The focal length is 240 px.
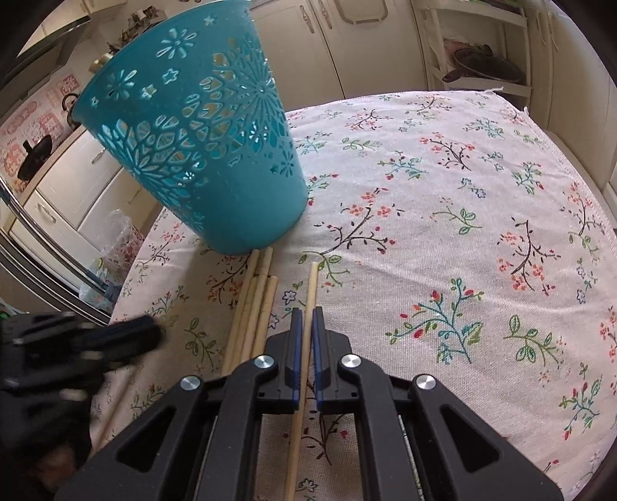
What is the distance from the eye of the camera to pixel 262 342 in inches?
5.15

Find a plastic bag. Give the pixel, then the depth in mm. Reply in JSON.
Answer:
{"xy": [120, 239], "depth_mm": 733}

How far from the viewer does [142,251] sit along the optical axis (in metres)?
0.232

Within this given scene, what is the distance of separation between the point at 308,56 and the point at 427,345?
1051mm

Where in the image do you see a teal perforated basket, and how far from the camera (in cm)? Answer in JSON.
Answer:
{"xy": [208, 150], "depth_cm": 10.3}

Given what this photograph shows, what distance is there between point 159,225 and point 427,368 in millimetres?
301

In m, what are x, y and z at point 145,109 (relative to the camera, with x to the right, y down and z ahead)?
(-0.073, -0.067, 0.071)

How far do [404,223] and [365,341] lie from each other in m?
0.079

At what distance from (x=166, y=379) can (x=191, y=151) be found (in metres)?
0.151

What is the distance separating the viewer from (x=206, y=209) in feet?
0.434

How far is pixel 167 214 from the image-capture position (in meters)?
0.257

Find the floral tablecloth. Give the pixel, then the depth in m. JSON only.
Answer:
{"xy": [463, 216], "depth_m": 0.131}

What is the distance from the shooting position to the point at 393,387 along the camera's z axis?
0.072 metres

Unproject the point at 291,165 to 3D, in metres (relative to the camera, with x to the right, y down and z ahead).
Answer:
(-0.012, -0.064, 0.154)

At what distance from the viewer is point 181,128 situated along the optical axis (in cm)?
8.7

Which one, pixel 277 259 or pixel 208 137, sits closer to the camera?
pixel 208 137

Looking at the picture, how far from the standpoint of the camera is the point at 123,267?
0.792m

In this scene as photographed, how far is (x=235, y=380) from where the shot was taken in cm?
6.8

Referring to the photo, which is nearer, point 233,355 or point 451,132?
point 233,355

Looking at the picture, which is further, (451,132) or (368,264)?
(451,132)
